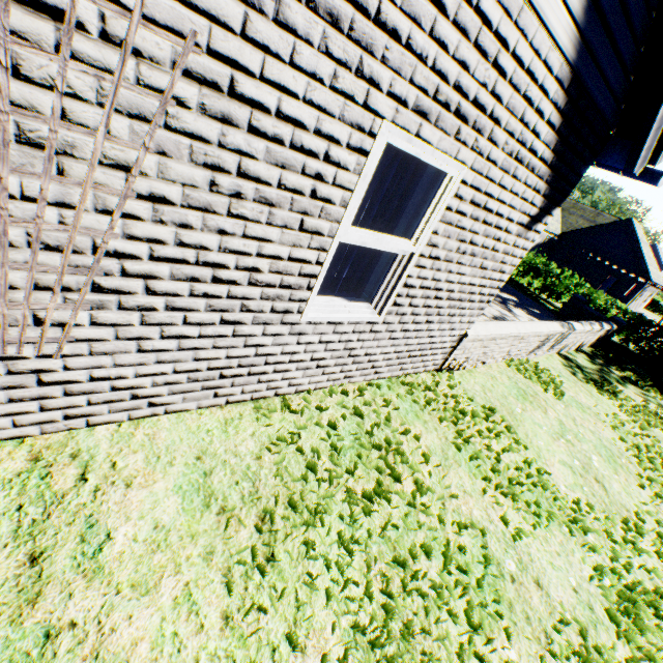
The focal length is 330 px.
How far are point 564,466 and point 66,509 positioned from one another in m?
5.49

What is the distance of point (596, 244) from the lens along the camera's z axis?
3703 centimetres

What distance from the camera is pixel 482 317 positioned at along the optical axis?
8.61 meters

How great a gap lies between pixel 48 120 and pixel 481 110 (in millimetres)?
2650

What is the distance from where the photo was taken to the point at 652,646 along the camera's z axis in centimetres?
282

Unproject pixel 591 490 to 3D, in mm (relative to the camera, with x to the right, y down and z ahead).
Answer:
(3425, 2099, 4375)

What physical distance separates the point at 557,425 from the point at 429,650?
4445mm

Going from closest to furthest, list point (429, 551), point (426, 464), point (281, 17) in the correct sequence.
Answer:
point (281, 17) < point (429, 551) < point (426, 464)

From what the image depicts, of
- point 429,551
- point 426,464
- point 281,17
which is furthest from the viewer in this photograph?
point 426,464

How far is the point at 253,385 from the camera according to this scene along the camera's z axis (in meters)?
3.12

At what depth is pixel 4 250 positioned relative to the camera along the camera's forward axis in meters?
1.51

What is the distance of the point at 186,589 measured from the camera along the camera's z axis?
6.15 ft

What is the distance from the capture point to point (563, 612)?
2.82 m

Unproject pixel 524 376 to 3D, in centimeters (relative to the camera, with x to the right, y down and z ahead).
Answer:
(370, 86, 635)

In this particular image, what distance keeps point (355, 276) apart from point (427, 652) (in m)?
2.94

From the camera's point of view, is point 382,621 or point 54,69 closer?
point 54,69

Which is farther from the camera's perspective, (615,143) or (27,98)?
(615,143)

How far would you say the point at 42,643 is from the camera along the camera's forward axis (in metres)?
1.51

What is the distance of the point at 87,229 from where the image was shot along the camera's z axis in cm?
164

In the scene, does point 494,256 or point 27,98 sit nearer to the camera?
point 27,98

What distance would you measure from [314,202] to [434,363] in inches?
140

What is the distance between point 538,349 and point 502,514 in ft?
17.7

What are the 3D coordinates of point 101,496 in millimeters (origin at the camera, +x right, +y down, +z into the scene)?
(-1454, 1043, 2092)
